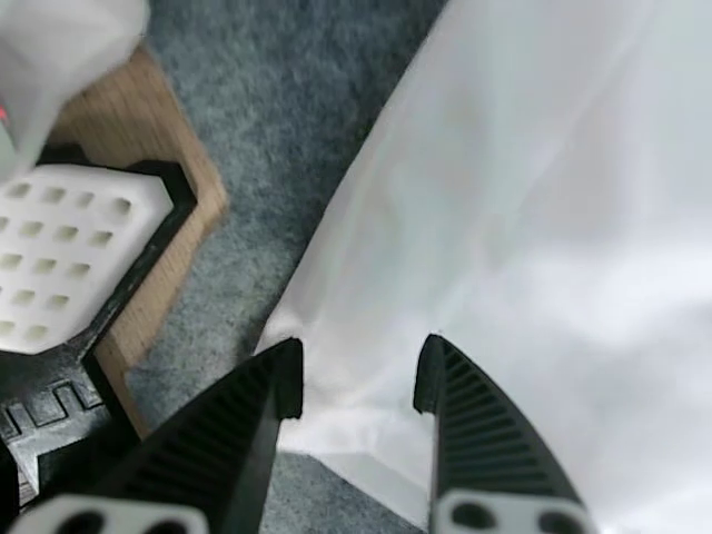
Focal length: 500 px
Query: Between point (x=73, y=471) and the wooden board seen at (x=168, y=145), what's the distance?
Result: roughly 11.6 cm
Query: Report the depth value at point (x=73, y=471).
Result: roughly 17.4 cm
Query: The wooden board seen at (x=168, y=145) — depth?
Result: roughly 15.9 cm
Query: How far is point (x=241, y=188) from me, looking through this camera?
Result: roughly 16.1 cm
Query: Distance from point (x=110, y=437) to point (x=124, y=302)?
Result: roughly 4.9 cm
Query: What distance separates point (x=124, y=302) from the camera?
Result: roughly 16.5 cm
Query: What distance is point (x=121, y=95) from the camera at?
Result: roughly 15.7 cm
